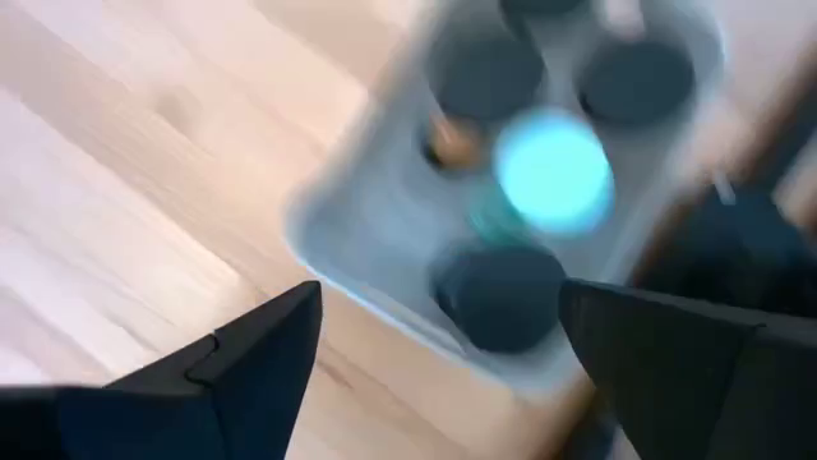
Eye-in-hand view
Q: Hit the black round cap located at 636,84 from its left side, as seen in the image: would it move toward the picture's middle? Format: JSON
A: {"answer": "no"}
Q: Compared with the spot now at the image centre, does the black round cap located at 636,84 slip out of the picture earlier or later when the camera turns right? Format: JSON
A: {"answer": "later"}
